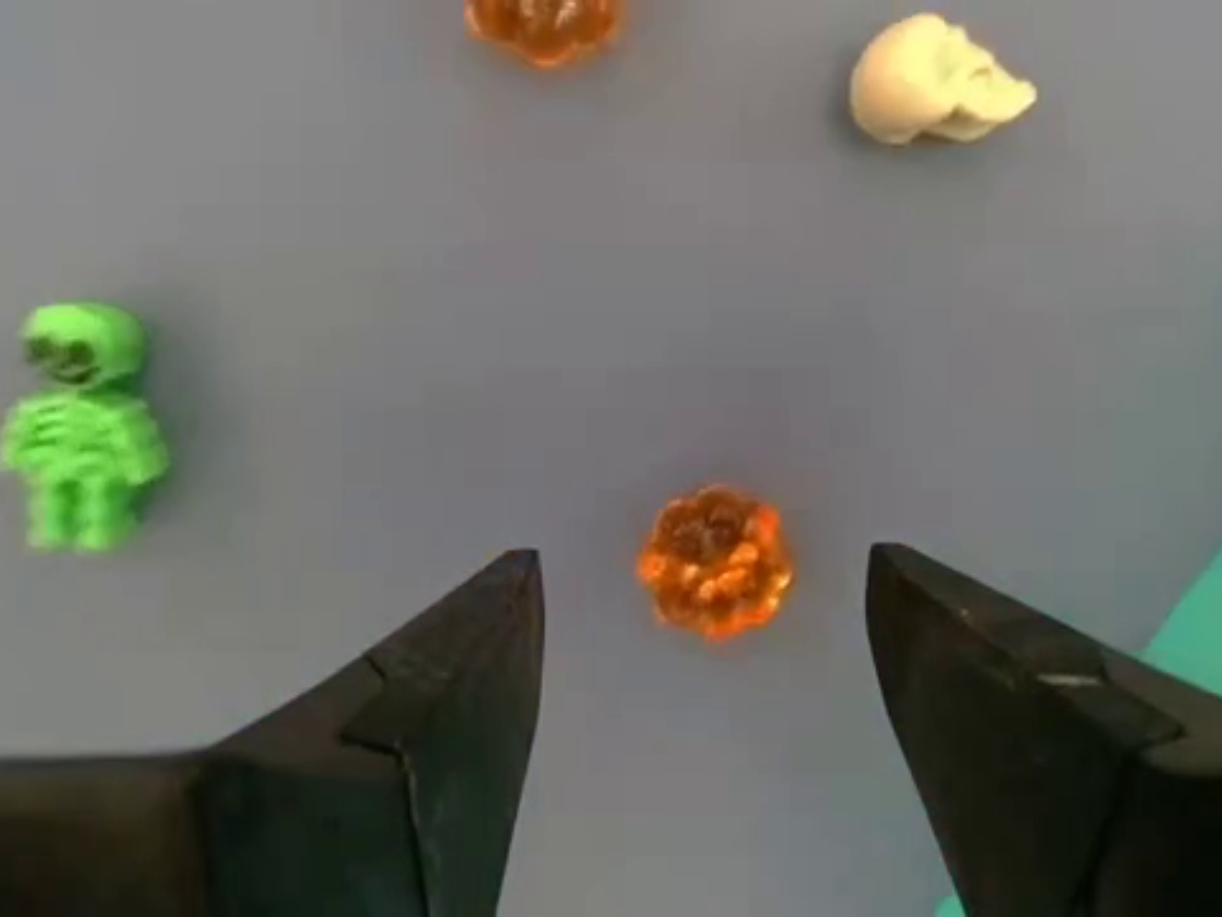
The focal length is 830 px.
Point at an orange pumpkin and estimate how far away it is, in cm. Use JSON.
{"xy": [716, 561], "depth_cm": 12.9}
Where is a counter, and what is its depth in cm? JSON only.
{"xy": [375, 306], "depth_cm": 12.1}
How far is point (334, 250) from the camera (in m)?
0.12
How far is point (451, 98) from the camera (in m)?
0.12
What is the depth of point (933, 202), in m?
0.12
